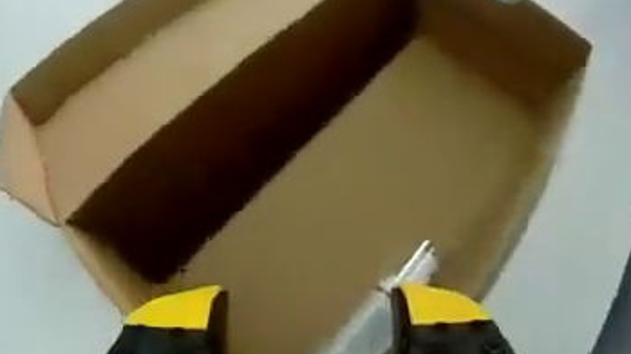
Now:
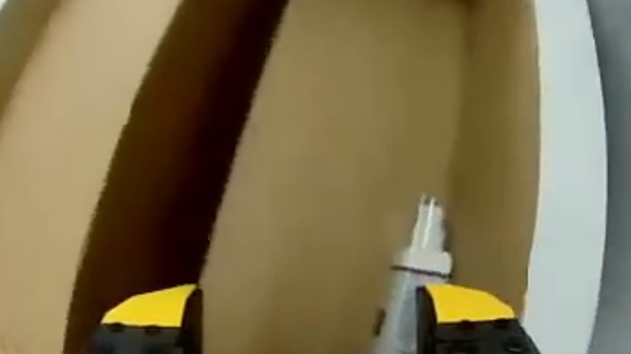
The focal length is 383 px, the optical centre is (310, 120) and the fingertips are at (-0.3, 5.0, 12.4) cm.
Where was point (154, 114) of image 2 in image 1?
[238, 98]
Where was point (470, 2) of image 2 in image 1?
[534, 110]
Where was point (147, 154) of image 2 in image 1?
[216, 130]
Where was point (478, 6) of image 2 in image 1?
[538, 114]
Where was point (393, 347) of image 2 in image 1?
[337, 352]
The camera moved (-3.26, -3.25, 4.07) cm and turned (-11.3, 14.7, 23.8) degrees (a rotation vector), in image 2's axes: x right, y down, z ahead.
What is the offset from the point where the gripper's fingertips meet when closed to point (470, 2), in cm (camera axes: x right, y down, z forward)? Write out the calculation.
In image 1: (534, 110)
Lens distortion: too large to triangulate
Estimated depth ~ 25.1 cm
Right of the camera ~ 11.7 cm
Down from the camera ~ -8.6 cm
Offset = (right, down, depth) - fingertips = (11.7, -8.6, 25.1) - (-0.3, 5.0, 12.4) = (12.0, -13.6, 12.7) cm
Is that point where the fingertips would close? no
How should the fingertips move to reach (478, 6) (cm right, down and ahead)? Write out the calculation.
In image 1: (538, 114)
Lens distortion: too large to triangulate
Estimated depth ~ 23.5 cm
Right of the camera ~ 11.5 cm
Down from the camera ~ -7.8 cm
Offset = (right, down, depth) - fingertips = (11.5, -7.8, 23.5) - (-0.3, 5.0, 12.4) = (11.8, -12.8, 11.1) cm
Is that point where the fingertips would close? no
